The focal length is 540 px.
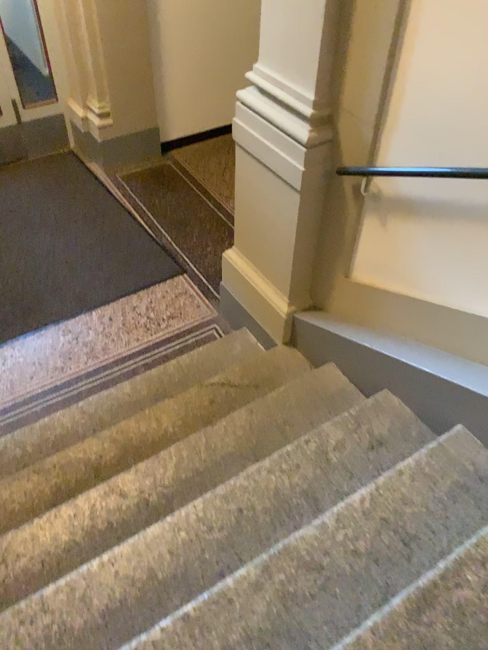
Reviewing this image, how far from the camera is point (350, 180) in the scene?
7.19 feet

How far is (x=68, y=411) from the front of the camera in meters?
2.74

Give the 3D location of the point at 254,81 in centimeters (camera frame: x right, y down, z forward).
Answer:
(5, -102, 231)

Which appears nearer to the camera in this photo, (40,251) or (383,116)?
(383,116)

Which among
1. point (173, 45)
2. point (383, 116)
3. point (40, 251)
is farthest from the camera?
point (173, 45)

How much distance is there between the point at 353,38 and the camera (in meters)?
1.88

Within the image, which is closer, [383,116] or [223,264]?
[383,116]

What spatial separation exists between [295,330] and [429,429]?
2.88 feet

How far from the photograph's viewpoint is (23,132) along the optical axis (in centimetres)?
452

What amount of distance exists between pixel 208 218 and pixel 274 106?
196 cm

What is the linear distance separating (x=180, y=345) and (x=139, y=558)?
155cm

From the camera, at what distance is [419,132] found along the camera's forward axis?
71.0 inches

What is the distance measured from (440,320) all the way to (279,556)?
1.04 metres

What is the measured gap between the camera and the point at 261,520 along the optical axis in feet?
6.07

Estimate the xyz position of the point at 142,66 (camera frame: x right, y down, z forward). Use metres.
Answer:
(-0.78, -1.96, 4.18)

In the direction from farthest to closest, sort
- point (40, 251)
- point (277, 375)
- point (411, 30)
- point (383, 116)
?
point (40, 251) > point (277, 375) > point (383, 116) > point (411, 30)

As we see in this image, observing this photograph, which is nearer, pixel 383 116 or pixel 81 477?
pixel 383 116

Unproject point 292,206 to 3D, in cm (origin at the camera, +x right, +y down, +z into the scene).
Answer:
(21, -49, 233)

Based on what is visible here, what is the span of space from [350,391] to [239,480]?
72cm

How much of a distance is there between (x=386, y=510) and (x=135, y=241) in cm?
276

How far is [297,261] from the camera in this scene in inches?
99.1

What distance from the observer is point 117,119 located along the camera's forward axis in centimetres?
436

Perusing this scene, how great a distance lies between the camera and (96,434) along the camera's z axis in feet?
8.30
